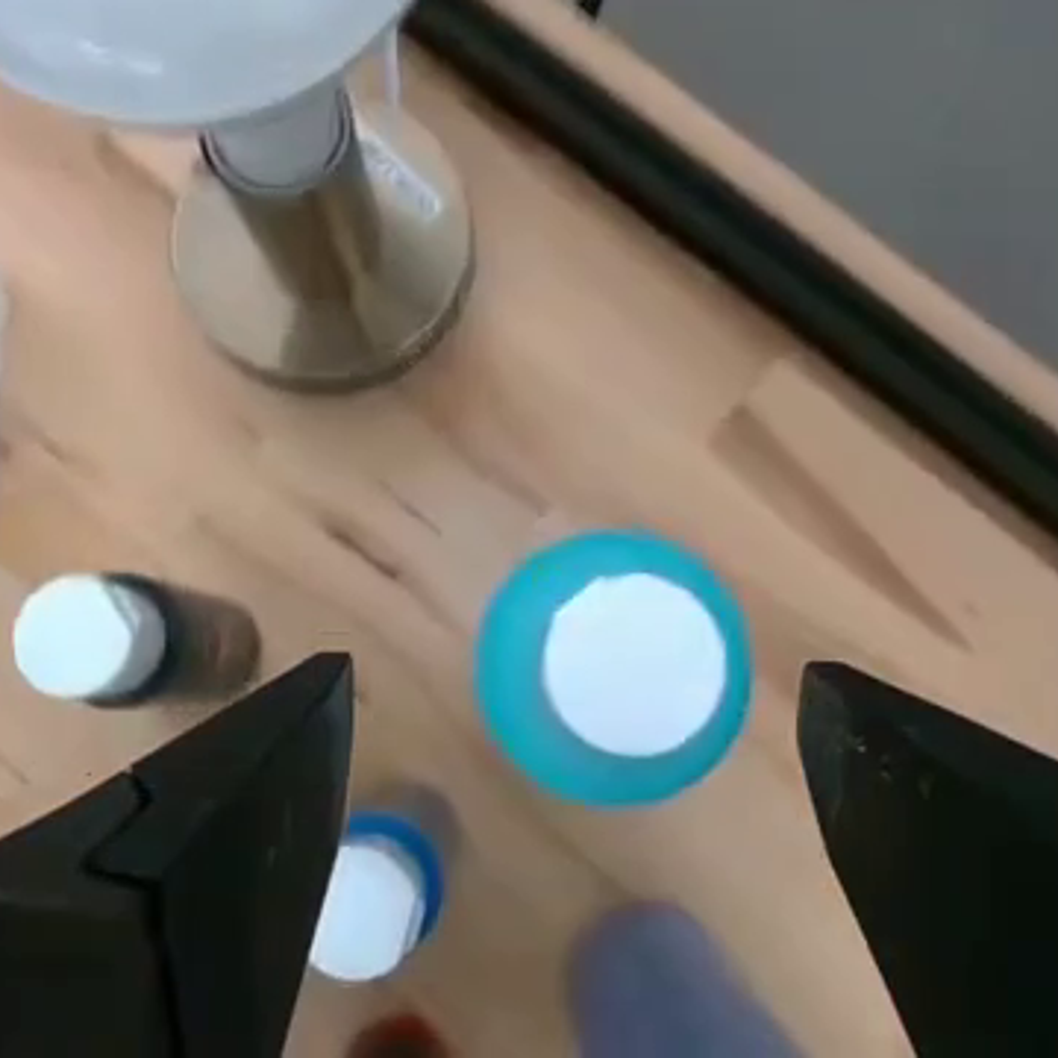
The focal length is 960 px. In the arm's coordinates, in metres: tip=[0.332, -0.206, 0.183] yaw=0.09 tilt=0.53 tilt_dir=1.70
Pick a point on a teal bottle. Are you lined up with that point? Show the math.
Teal bottle: pixel (615, 662)
Where the gripper would land: (569, 696)
Gap right in the picture ≈ 0.006 m
Gap up in the picture ≈ 0.004 m
Picture right, in the arm's axes = (cos(yaw), sin(yaw)) = (cos(0.09), sin(0.09)) = (0.996, 0.090)
Picture up, in the arm's axes = (-sin(yaw), cos(yaw)) = (-0.090, 0.996)
Move = gap right × picture right + gap up × picture up = 0.006 × (0.996, 0.090) + 0.004 × (-0.090, 0.996) = (0.006, 0.005) m
Target = tip + move = (0.332, -0.206) + (0.006, 0.005) = (0.338, -0.201) m
Length of the move = √(0.006² + 0.005²) = 0.008 m
Lined up (within 0.02 m)? 0.008 < 0.02, so yes
